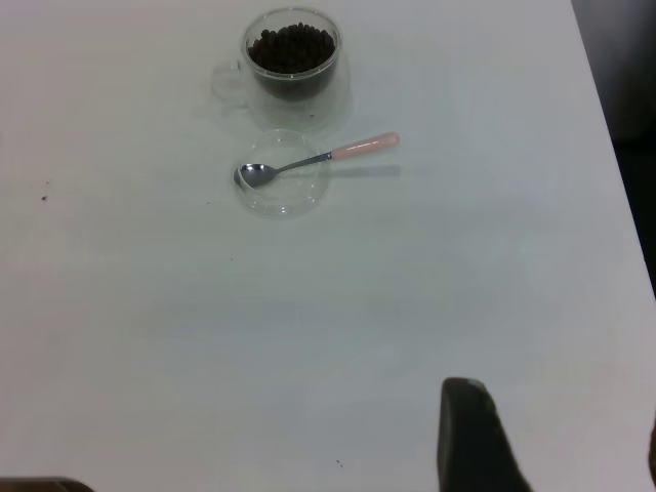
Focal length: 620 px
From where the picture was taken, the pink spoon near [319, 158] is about 22.2 inches away.
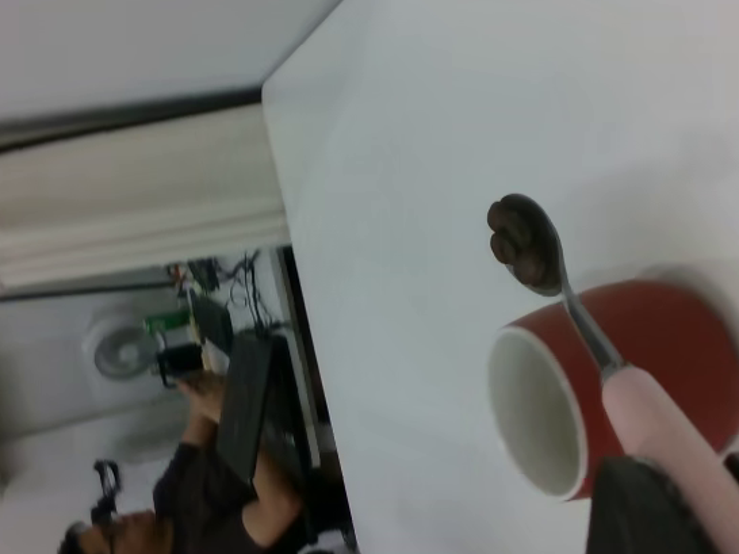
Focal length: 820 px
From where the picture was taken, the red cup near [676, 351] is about 13.4 inches away.
